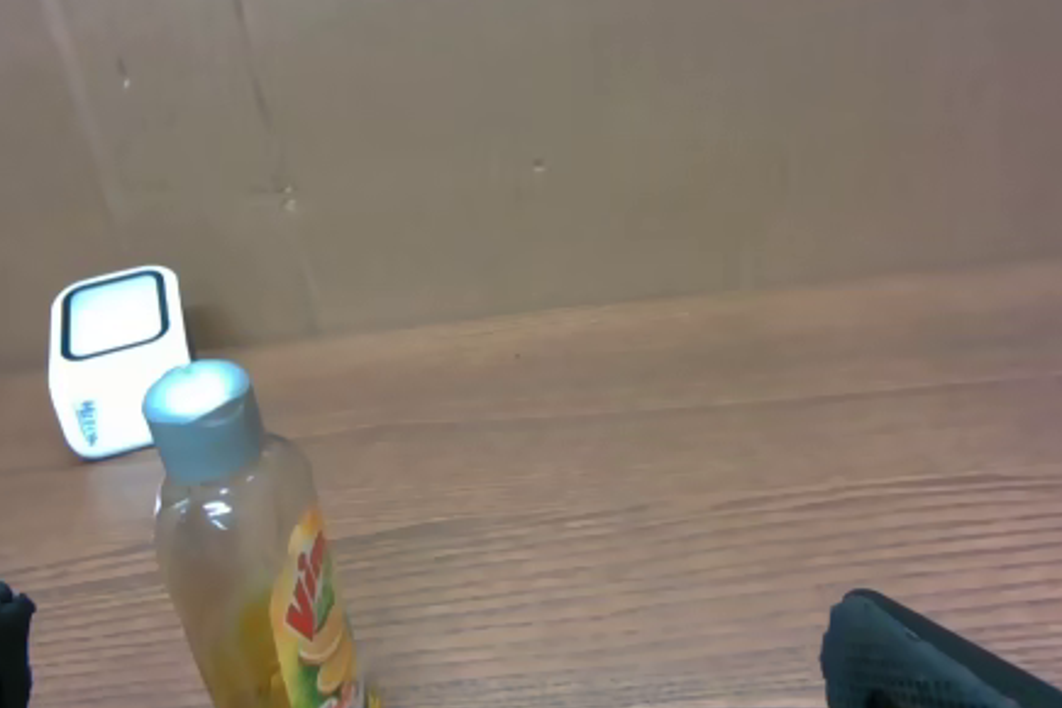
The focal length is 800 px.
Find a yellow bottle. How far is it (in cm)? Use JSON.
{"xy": [245, 560], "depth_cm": 23.0}
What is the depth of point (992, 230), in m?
0.589
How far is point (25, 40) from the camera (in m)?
0.578
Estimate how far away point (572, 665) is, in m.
0.317
